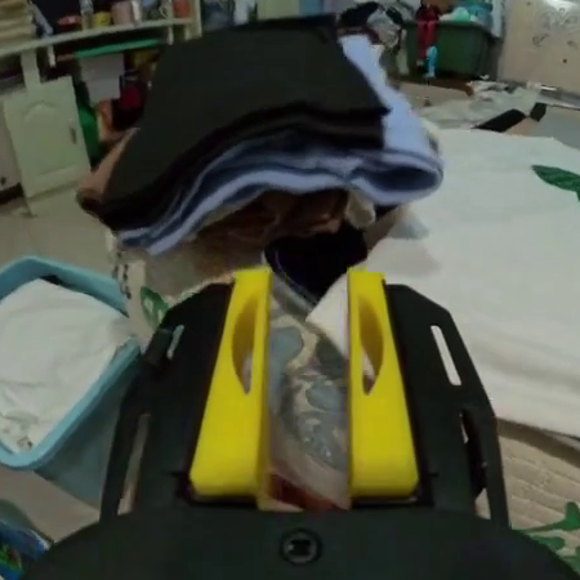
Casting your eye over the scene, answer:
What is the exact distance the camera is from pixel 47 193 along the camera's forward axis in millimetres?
2323

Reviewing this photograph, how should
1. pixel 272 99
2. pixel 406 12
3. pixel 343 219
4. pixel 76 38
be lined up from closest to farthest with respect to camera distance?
pixel 272 99
pixel 343 219
pixel 76 38
pixel 406 12

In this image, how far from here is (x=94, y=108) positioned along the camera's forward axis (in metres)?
2.55

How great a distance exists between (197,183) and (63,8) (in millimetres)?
2914

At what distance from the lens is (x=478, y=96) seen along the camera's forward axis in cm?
208.3

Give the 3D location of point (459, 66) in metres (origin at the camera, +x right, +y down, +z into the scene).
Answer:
(1.391, -1.834, 2.446)

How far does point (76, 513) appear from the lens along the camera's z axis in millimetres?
772

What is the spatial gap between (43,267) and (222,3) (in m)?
2.80

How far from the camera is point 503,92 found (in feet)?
7.15

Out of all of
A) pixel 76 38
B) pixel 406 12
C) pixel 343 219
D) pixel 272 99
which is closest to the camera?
pixel 272 99

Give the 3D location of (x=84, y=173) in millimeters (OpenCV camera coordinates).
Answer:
(-1577, -859, 2439)

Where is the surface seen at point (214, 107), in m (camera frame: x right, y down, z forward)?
(-0.080, -0.187, 0.343)

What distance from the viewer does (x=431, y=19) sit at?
2.39 meters

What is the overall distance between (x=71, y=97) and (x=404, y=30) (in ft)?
9.29

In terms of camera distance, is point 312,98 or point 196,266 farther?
point 196,266

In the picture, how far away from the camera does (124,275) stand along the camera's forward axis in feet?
2.02

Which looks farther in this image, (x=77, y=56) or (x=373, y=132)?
(x=77, y=56)

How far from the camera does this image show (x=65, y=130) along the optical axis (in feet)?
7.26

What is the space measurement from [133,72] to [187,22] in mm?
678

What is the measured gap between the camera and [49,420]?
0.61m

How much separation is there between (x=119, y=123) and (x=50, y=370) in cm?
287.0

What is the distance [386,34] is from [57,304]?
10.575 feet

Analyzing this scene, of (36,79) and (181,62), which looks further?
(36,79)
